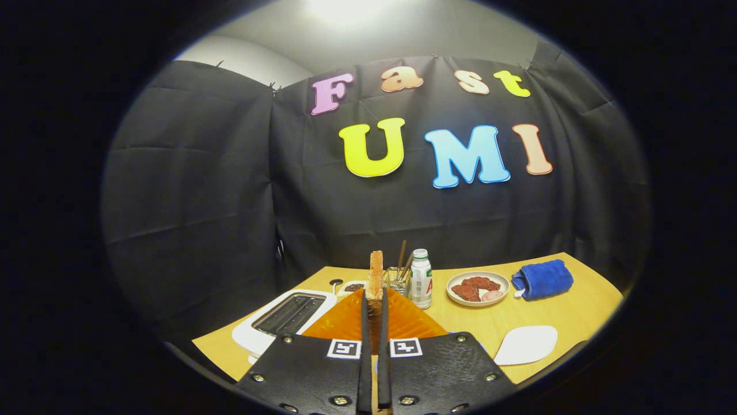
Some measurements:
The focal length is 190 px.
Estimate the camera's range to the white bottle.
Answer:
45.1 cm
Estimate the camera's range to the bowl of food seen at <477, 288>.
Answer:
49.0 cm
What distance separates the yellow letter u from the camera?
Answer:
87.8 cm
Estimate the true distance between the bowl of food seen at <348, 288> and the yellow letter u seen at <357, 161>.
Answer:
64.7 cm
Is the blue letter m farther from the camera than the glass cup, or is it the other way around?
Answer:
the blue letter m
